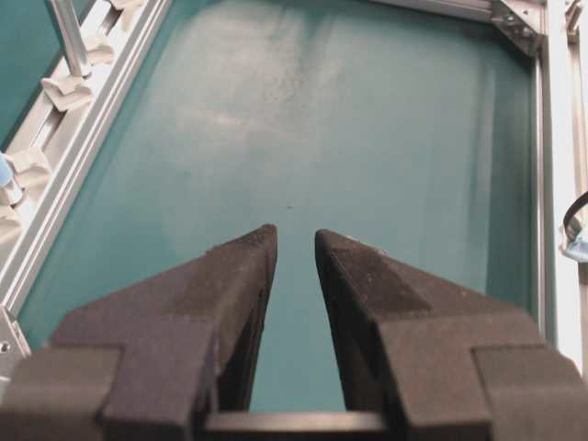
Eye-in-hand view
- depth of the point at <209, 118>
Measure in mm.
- Approx. 339 millimetres
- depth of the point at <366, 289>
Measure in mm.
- Approx. 92 millimetres
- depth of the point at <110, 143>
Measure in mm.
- Approx. 326 millimetres
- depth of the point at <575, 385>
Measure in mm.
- Approx. 64 millimetres
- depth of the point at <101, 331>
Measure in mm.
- Approx. 74 millimetres
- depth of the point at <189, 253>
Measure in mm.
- Approx. 294 millimetres
